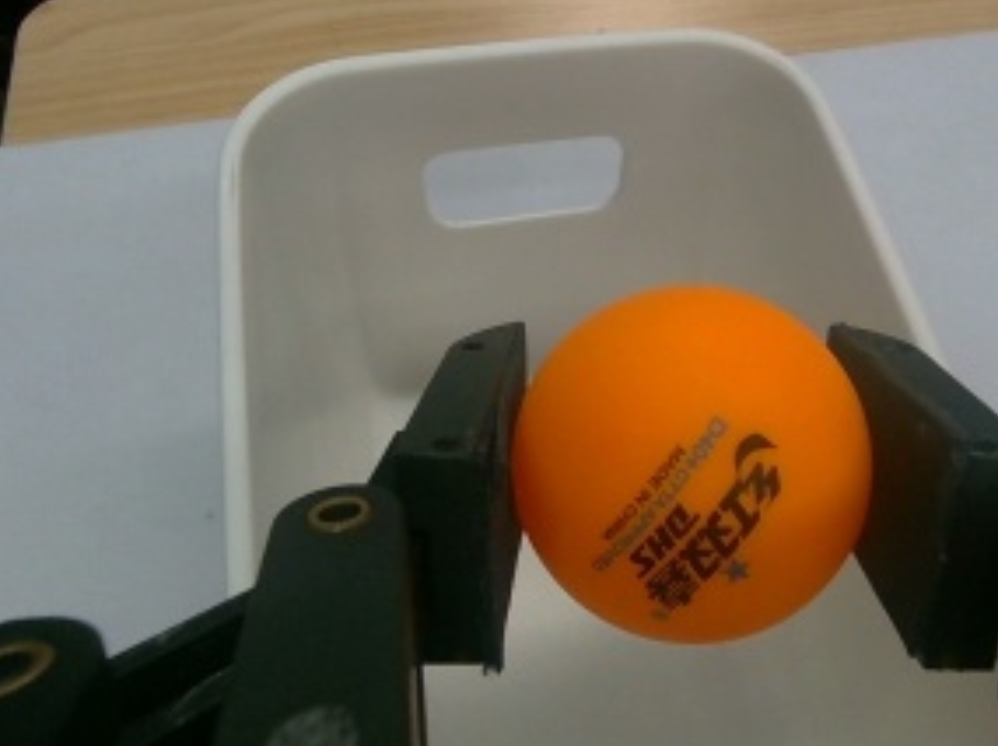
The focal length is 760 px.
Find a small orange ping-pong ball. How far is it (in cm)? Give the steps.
Position in the image: (695, 443)
Endpoints: (532, 545), (852, 385)
Size in pixels = √((852 − 532)² + (545 − 385)²) = 358 px
Actual size ≈ 4.2 cm
Depth = focal length × actual size ÷ size in pixels = 760 × 4.2 ÷ 358 = 8.9 cm
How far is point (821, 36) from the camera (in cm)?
31.7
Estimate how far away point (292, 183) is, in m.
0.135
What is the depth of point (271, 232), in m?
0.129
